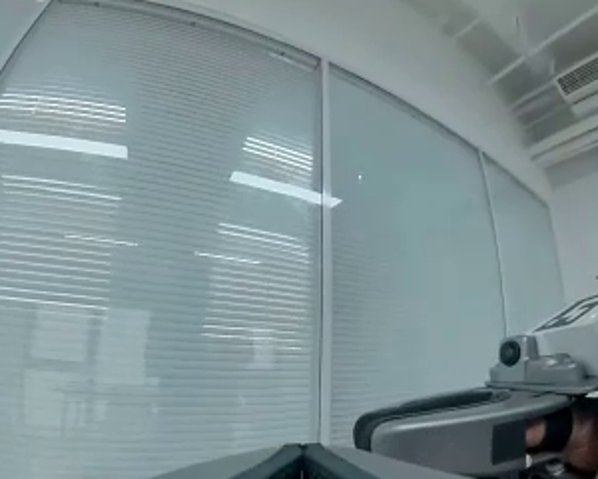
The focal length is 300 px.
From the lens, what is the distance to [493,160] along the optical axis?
1.785m

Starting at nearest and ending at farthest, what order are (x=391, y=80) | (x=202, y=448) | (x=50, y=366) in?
1. (x=50, y=366)
2. (x=202, y=448)
3. (x=391, y=80)

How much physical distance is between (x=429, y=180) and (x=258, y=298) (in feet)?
3.256

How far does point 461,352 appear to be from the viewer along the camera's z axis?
110.6 cm

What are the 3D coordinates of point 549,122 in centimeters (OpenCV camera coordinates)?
(229.3, -118.7, 231.3)

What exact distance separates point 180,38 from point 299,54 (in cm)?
48.6

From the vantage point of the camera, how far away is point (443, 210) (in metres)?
1.323

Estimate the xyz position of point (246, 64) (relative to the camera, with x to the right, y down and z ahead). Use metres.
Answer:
(-0.196, -0.660, 1.083)

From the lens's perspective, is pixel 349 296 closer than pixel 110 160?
No

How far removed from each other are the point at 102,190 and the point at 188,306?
38.3cm

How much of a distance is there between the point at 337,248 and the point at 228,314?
1.364 ft

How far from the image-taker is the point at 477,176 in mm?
1597

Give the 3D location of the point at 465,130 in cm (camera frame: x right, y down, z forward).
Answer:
(100.8, -69.9, 171.4)

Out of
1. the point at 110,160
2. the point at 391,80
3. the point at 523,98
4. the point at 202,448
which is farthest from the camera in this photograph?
the point at 523,98

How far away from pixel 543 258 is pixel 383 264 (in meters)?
1.610

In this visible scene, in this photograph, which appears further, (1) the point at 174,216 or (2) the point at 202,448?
(1) the point at 174,216

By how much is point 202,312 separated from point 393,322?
640mm

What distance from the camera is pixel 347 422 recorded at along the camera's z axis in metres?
0.790

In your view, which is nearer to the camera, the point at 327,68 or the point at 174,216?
the point at 174,216

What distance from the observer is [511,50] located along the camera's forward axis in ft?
6.810

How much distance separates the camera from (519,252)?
1607 millimetres

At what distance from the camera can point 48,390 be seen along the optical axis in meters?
0.516

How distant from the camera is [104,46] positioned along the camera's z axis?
0.860 metres
